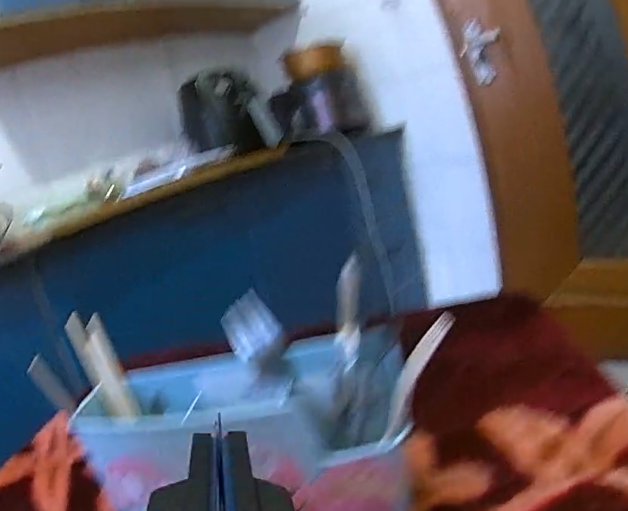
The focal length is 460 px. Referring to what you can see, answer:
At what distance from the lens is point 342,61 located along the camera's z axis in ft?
4.761

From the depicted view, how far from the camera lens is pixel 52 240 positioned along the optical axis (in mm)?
666

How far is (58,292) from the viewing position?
702mm

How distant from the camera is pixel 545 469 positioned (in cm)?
26.0

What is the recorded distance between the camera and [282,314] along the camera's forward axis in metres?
1.110

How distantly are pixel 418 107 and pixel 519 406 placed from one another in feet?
4.346

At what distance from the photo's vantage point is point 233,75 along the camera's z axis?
1262 mm

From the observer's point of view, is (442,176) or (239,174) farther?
(442,176)

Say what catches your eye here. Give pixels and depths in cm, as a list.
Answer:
- box [281,443]: 21.3 cm

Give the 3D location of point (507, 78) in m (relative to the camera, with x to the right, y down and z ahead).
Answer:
(0.573, -0.514, 1.181)

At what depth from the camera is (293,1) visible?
151.3 centimetres

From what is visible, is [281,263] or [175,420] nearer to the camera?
[175,420]

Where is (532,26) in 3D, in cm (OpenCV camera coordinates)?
(63.9, -64.8, 107.9)

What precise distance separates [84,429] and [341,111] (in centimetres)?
134.1

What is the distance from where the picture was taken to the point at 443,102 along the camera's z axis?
1420mm

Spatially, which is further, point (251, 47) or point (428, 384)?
point (251, 47)

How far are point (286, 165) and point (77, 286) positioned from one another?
23.54 inches

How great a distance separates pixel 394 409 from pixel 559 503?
0.120 m
